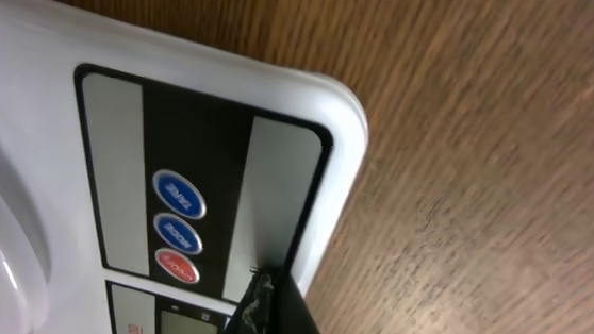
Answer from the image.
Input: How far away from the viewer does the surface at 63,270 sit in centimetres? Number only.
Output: 11.5
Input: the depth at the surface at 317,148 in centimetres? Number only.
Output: 7.2
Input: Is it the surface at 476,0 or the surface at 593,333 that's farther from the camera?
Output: surface at 593,333
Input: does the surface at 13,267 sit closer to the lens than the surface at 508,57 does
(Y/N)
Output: N
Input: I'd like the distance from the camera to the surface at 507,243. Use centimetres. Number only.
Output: 8.9
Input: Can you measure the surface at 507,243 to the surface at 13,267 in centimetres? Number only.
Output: 13.6
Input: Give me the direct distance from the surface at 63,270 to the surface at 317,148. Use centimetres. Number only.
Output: 10.3
